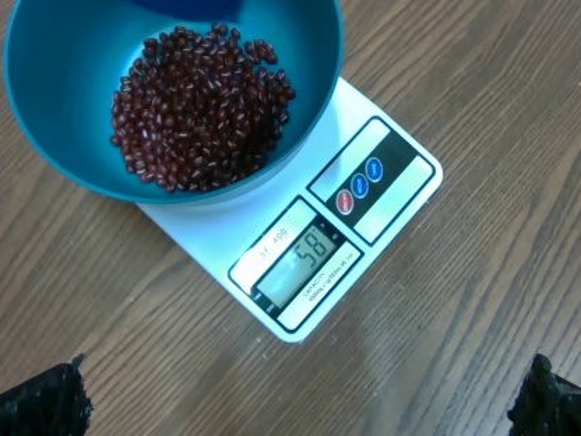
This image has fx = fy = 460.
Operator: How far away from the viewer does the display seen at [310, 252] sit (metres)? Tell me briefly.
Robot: The display seen at [310, 252] sits about 0.282 metres away.
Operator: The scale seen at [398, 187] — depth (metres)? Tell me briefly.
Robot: About 0.290 metres from the camera.
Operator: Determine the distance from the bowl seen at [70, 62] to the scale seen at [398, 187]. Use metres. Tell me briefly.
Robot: approx 0.209 metres
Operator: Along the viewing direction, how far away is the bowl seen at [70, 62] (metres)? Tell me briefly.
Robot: 0.266 metres from the camera.
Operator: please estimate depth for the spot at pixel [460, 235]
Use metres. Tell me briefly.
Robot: Close to 0.297 metres.
